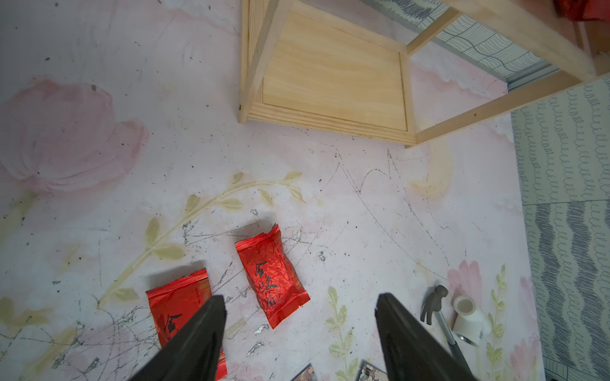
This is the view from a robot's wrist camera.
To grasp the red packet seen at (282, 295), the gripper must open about 2 inches.
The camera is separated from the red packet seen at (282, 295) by 10 inches.
